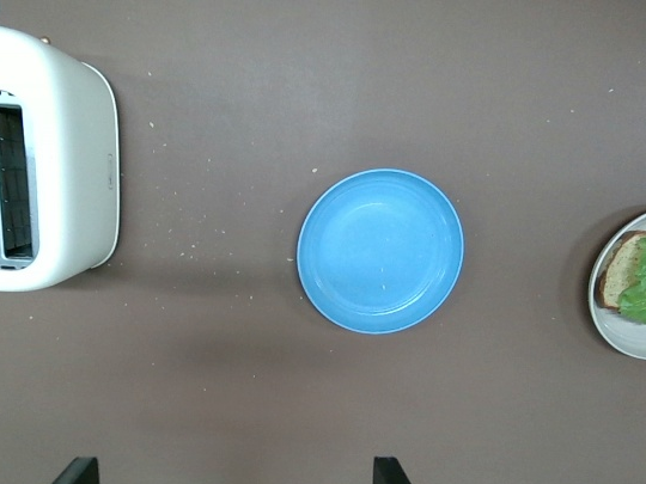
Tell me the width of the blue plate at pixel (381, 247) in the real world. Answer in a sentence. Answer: The estimated width of the blue plate at pixel (381, 247) is 19.7 centimeters.
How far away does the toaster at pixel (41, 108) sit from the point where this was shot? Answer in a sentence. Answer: From the lens, the toaster at pixel (41, 108) is about 37.9 centimeters away.
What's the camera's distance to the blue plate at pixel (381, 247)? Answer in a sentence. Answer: Relative to the camera, the blue plate at pixel (381, 247) sits at a depth of 56.3 centimeters.
